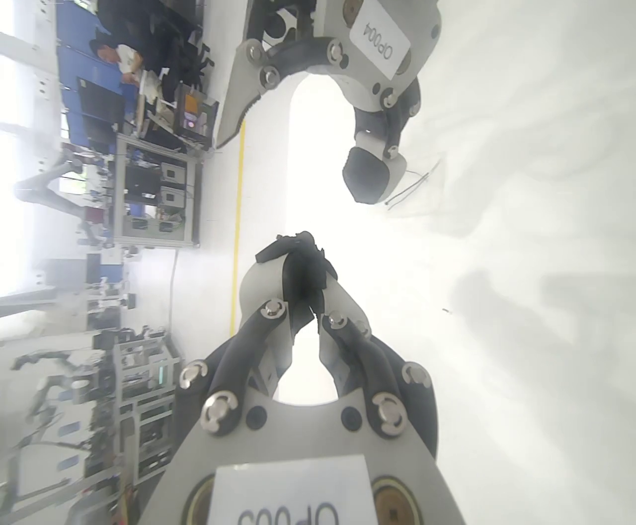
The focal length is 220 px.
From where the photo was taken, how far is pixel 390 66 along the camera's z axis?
0.394ft

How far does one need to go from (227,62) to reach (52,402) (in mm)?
4649

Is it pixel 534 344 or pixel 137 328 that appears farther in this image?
pixel 137 328

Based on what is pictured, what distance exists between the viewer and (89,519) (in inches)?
99.23

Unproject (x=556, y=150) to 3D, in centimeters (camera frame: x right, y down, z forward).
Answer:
(27.4, -12.0, 24.2)

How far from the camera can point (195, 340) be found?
3.138 metres

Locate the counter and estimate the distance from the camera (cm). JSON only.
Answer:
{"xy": [522, 238], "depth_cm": 26.0}

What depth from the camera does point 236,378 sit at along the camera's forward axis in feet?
0.222

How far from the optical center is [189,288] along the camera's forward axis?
3.345 metres

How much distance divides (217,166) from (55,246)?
12.380ft

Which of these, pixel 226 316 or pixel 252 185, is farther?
pixel 226 316

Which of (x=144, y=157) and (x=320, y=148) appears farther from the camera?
(x=144, y=157)

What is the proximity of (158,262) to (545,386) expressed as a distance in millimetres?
5185

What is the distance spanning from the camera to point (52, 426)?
2.993 metres

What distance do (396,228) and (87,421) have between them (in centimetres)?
501.5

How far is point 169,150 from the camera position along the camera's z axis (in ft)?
9.088

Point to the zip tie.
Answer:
(413, 186)

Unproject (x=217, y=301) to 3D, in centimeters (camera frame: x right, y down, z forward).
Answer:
(-105.4, 47.7, 263.8)

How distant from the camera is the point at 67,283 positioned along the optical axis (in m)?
4.101
